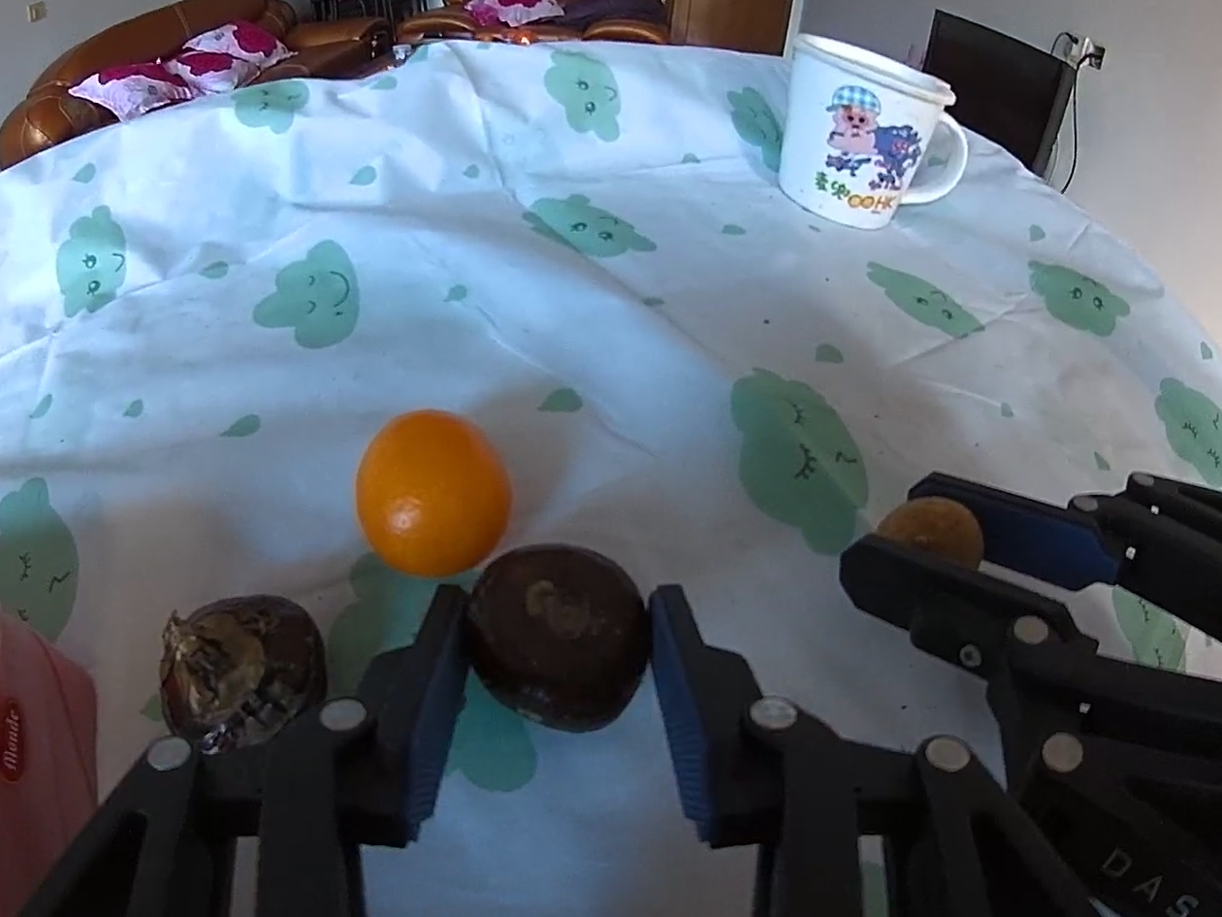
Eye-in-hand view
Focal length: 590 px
Input: In the wrist camera image, does the dark brown fruit at (556, 619) need to be moved right or left to be at the white cartoon mug?
Output: right
Input: Relative to the orange fruit at (432, 483), tell me if the white cartoon mug is right or left in the image.
Output: right
Input: With the gripper fingers opening to 7.8 centimetres, is the orange fruit at (432, 483) narrow enough to fit between them?
Output: yes
Input: To get to the dark brown fruit at (556, 619), what vertical direction in the photo does the white cartoon mug need to move in?
Output: down
Input: is the orange fruit at (432, 483) down or up from the white cartoon mug in the frame
Output: down
Input: From this view, does the dark brown fruit at (556, 619) appear wider than 4.6 centimetres?
Output: no
Input: What is the depth of the orange fruit at (432, 483) relative to the white cartoon mug, as seen from the camera: farther or closer?
Output: closer
Input: Would you say the dark brown fruit at (556, 619) is farther from the viewer than the white cartoon mug, or closer to the viewer?
Output: closer
